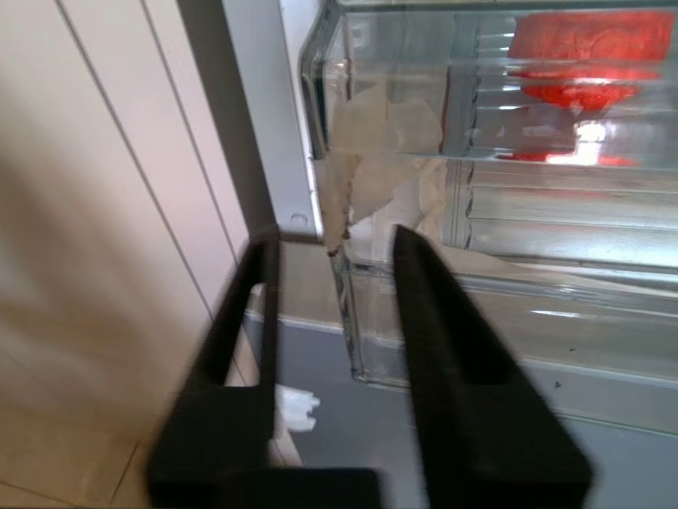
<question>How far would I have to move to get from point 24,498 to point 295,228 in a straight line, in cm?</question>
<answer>111.1 centimeters</answer>
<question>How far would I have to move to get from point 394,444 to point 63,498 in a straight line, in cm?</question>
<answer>90.3 centimeters</answer>
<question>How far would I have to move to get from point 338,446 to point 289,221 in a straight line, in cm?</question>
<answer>31.2 centimeters</answer>
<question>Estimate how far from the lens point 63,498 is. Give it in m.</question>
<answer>1.022 meters</answer>
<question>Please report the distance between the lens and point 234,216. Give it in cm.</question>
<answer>39.5 centimeters</answer>
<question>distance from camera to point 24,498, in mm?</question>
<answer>1024 millimeters</answer>
